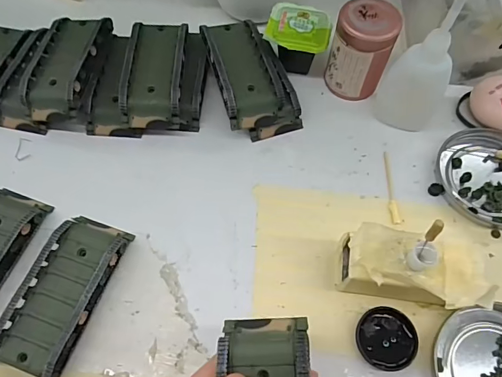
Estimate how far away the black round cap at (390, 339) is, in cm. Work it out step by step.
Edge pixels: (387, 306), (387, 371)
Real span ≈ 3.9 cm
Span in pixels = 371 - 306 = 65 px
Focal length ≈ 410 px
Distance = focal length × real span / span in pixels = 410 × 3.9 / 65 = 24.6 cm
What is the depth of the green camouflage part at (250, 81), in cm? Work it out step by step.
Edge pixels: (235, 23), (272, 136)
Real span ≈ 9.5 cm
Span in pixels = √((272 - 235)² + (136 - 23)²) = 119 px
Distance = focal length × real span / span in pixels = 410 × 9.5 / 119 = 32.7 cm
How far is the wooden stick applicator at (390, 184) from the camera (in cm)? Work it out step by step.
Edge pixels: (383, 152), (398, 224)
Real span ≈ 5.3 cm
Span in pixels = √((398 - 383)² + (224 - 152)²) = 74 px
Distance = focal length × real span / span in pixels = 410 × 5.3 / 74 = 29.4 cm
